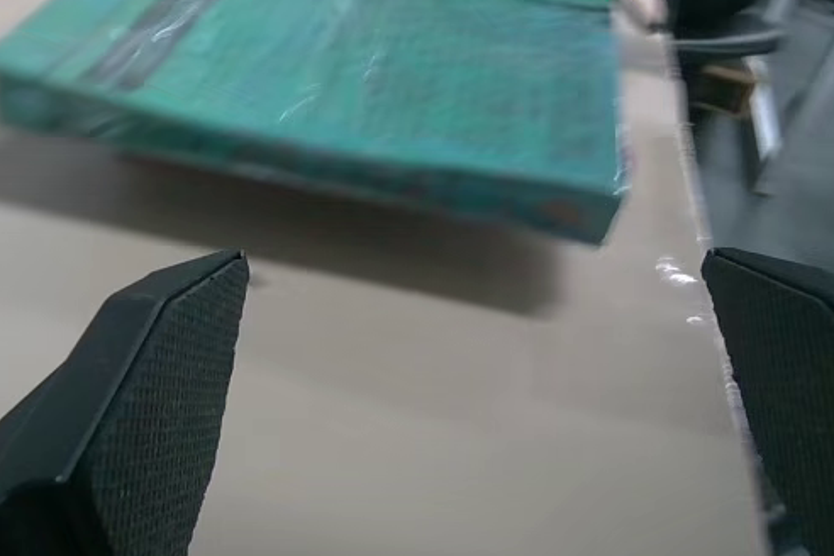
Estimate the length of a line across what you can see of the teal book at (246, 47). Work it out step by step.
True size ≈ 23.1 cm
Edge pixels: (41, 8), (617, 119)
Apparent size = √((617 − 41)² + (119 − 8)²) = 587 px
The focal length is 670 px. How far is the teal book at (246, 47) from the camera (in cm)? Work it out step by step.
Depth = focal length × true size ÷ apparent size = 670 × 23.1 ÷ 587 = 26.4 cm
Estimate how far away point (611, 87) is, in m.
0.27
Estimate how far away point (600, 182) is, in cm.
22.1
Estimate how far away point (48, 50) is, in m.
0.24
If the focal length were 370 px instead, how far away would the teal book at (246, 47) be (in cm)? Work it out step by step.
Depth = focal length × true size ÷ apparent size = 370 × 23.1 ÷ 587 = 14.6 cm
